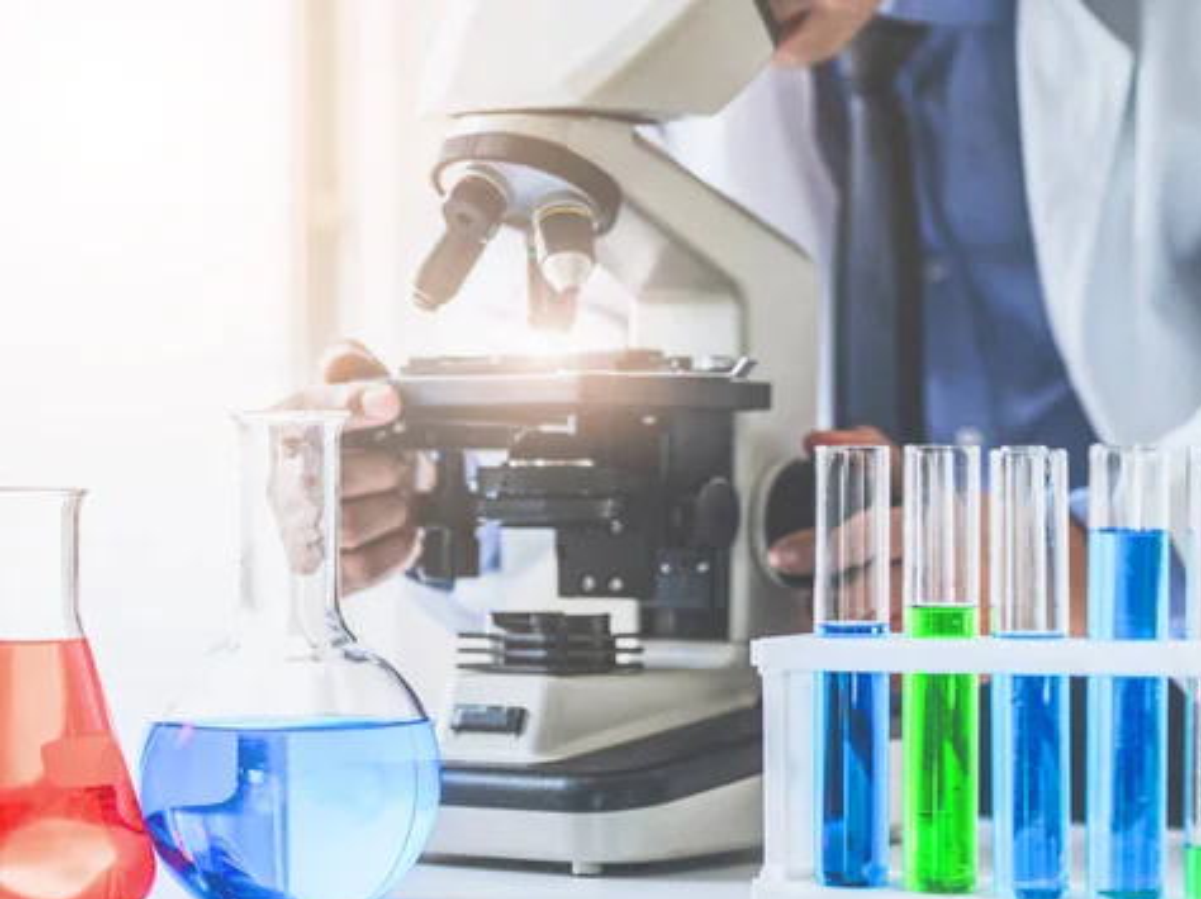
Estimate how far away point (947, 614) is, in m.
0.88
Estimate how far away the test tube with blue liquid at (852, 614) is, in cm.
88.7
